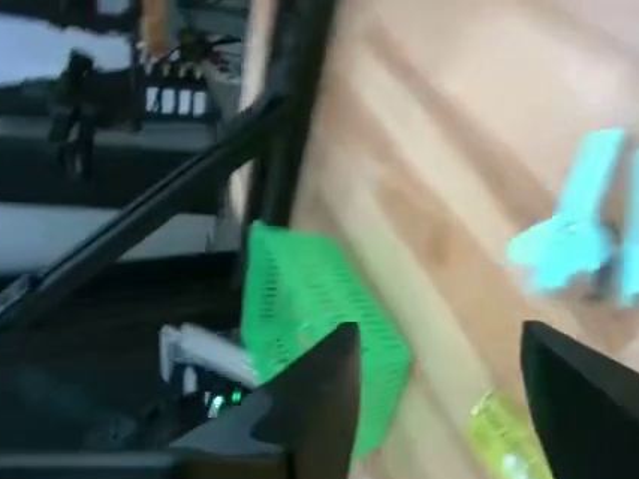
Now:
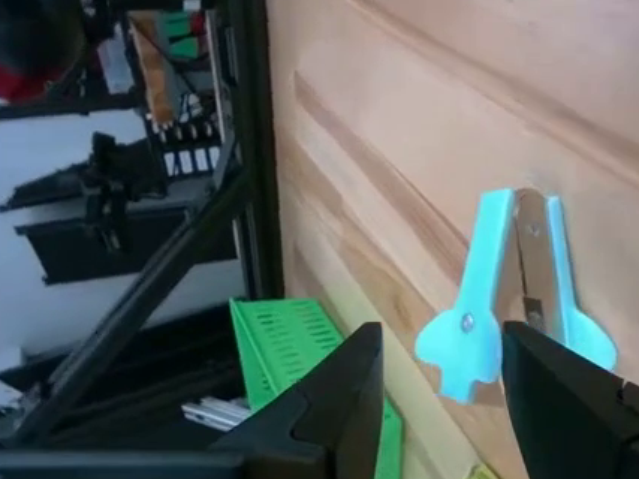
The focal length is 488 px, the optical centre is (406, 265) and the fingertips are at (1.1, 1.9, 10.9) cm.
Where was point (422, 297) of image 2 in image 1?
[472, 234]
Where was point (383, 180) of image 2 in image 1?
[454, 125]
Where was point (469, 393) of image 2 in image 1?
[565, 283]
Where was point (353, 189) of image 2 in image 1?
[413, 132]
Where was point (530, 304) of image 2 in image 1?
[613, 228]
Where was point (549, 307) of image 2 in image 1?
[622, 238]
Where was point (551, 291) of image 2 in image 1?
[624, 226]
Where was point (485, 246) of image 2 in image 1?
[589, 172]
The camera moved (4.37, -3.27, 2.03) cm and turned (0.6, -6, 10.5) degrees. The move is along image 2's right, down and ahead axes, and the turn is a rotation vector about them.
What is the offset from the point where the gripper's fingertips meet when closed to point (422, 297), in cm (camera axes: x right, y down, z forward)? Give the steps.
In image 1: (472, 234)
Lens distortion: small
Without the rotation = (472, 234) rotated by (-0.6, 6, -10.5) degrees = (518, 222)
Parallax in x = 518 - 422 = 96 px
Pixels from centre = 518 - 406 = 112 px
Depth = (focal length × move right - pixels from centre × move ahead) / parallax = (488 × 4.37 - 112 × 2.03) / 96 = (2132.56 - 227.36) / 96 = 1905.2 / 96 = 19.8 cm
Right of the camera = (x - centre x) × depth / focal length = (422 - 406) × 19.8 / 488 = 0.6 cm
Down from the camera = (y - centre y) × depth / focal length = (297 - 265) × 19.8 / 488 = 1.3 cm
Offset = (right, down, depth) - fingertips = (0.6, 1.3, 19.8) - (1.1, 1.9, 10.9) = (-0.5, -0.6, 8.9) cm
Between the fingers? no
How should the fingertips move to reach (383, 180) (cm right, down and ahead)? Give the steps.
In image 1: (454, 125)
Lens distortion: small
Without the rotation = (454, 125) rotated by (-0.6, 6, -10.5) degrees = (479, 118)
Parallax in x = 479 - 383 = 96 px
Pixels from centre = 479 - 406 = 73 px
Depth = (focal length × move right - pixels from centre × move ahead) / parallax = (488 × 4.37 - 73 × 2.03) / 96 = (2132.56 - 148.19) / 96 = 1984.37 / 96 = 20.7 cm
Right of the camera = (x - centre x) × depth / focal length = (383 - 406) × 20.7 / 488 = -1.0 cm
Down from the camera = (y - centre y) × depth / focal length = (180 - 265) × 20.7 / 488 = -3.6 cm
Offset = (right, down, depth) - fingertips = (-1.0, -3.6, 20.7) - (1.1, 1.9, 10.9) = (-2.1, -5.5, 9.8) cm
Between the fingers? no
